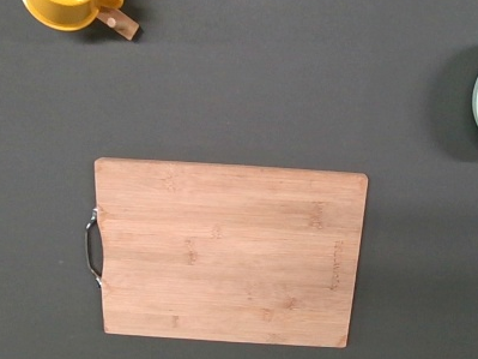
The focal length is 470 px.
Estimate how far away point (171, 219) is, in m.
0.581
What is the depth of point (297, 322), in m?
0.625
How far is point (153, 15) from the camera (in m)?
0.520
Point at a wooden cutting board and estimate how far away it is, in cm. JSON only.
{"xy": [221, 252], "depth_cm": 59.4}
